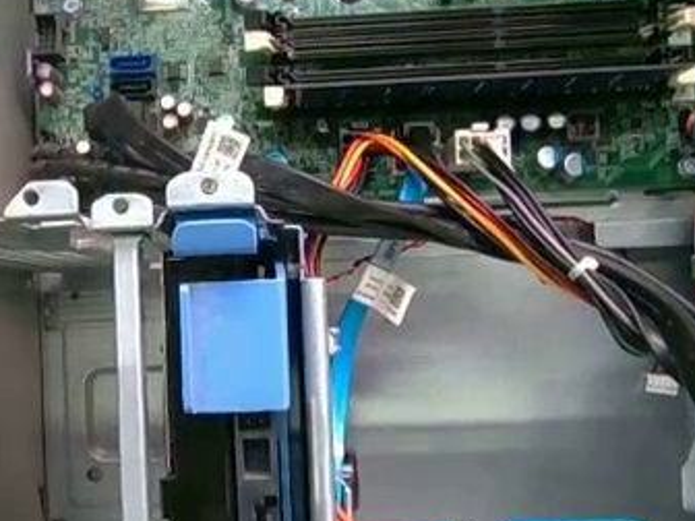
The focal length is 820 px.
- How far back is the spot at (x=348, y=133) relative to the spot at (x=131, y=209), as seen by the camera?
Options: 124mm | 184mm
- 124mm
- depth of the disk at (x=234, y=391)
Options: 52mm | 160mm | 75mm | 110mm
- 160mm
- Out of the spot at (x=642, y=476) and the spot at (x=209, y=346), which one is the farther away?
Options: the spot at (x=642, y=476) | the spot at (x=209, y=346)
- the spot at (x=642, y=476)
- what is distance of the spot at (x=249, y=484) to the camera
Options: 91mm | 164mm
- 164mm
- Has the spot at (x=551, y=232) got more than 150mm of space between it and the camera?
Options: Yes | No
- Yes
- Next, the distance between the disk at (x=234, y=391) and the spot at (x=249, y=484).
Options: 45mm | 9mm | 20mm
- 20mm
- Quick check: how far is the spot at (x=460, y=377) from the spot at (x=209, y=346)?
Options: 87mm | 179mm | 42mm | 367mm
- 179mm
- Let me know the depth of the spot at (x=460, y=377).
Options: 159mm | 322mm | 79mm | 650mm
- 322mm
